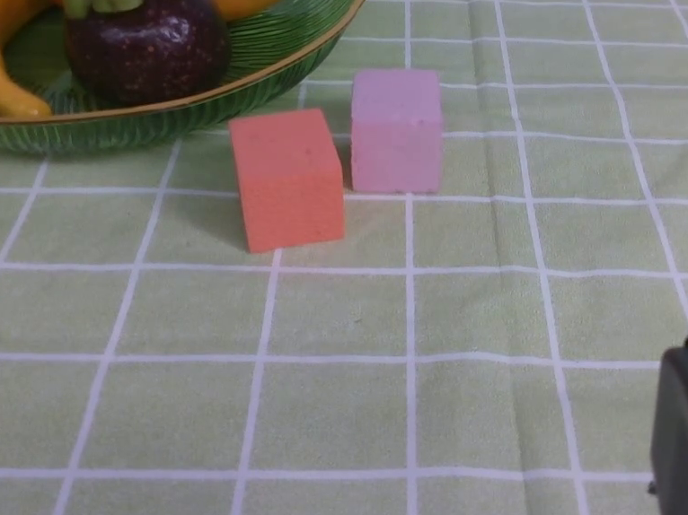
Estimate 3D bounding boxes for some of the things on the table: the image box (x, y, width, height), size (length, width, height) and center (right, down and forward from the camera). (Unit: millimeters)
- red block: [228, 109, 117, 144]; [35, 34, 35]; [-20, -26, 296] mm

